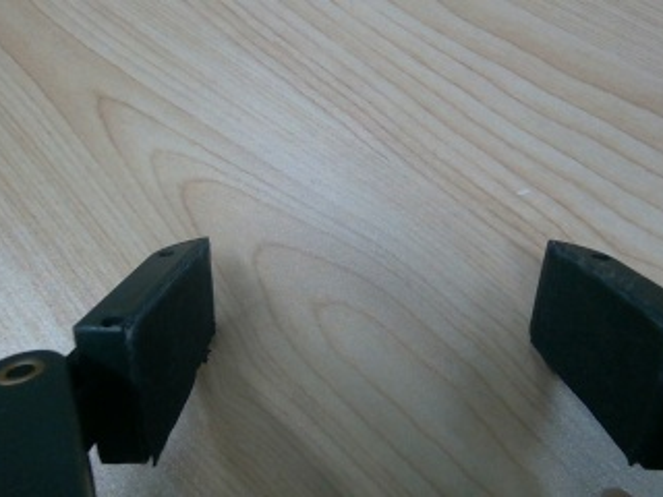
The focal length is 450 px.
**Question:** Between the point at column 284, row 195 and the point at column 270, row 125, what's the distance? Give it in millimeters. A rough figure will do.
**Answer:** 26mm

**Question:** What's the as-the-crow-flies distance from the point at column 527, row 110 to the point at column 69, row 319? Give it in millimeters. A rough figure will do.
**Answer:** 141mm

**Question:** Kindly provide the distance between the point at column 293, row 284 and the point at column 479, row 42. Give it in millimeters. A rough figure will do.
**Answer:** 108mm

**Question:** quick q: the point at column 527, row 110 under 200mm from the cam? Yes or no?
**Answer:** yes

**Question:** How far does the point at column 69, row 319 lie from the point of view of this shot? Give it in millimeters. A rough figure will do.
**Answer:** 109mm

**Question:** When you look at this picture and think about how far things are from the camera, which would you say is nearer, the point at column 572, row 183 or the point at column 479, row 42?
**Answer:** the point at column 572, row 183

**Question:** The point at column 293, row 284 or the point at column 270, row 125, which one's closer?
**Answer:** the point at column 293, row 284

